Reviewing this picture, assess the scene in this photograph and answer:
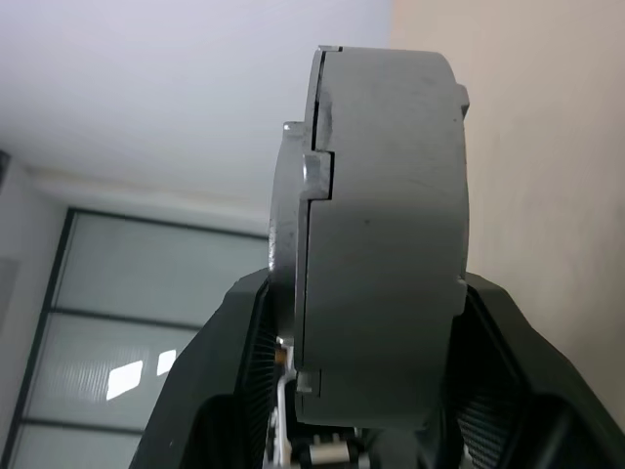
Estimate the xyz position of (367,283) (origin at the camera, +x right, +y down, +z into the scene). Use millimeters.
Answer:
(10, 8, 64)

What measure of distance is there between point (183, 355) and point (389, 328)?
0.04 m

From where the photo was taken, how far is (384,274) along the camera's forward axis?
0.210 ft

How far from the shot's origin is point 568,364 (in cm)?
6.1

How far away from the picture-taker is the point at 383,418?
0.240 feet

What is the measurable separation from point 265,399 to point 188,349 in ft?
0.06

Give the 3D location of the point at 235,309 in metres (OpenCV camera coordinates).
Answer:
(-0.013, 0.014, 0.071)

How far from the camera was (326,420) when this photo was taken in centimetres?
7.6

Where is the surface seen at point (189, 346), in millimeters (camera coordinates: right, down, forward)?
(-20, 19, 65)

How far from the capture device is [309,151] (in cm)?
6.5

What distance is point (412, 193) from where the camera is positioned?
6.4 centimetres

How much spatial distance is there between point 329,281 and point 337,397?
24 millimetres

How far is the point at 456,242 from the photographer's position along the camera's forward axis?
2.48 inches

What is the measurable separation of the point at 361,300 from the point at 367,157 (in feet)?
0.08

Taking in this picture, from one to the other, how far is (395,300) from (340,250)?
0.042 ft

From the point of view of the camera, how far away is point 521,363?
0.06 meters

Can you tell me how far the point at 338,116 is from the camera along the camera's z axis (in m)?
0.07
